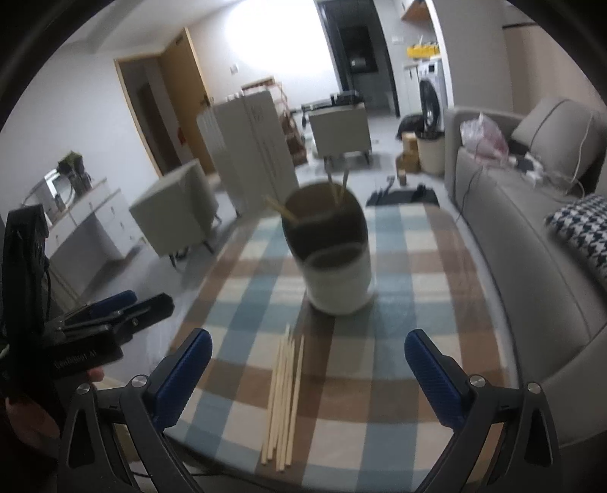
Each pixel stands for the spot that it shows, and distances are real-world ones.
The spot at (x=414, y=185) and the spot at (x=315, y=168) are 0.875 m apart.
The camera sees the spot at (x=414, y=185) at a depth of 1.272 m.
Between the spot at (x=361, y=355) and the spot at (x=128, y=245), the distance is 1.982 m.
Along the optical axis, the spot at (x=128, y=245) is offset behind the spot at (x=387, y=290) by 1.111 m.
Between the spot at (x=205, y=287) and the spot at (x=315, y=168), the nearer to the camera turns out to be the spot at (x=205, y=287).
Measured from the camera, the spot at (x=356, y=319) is 0.350 m away.
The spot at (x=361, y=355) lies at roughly 0.303 m from the camera.
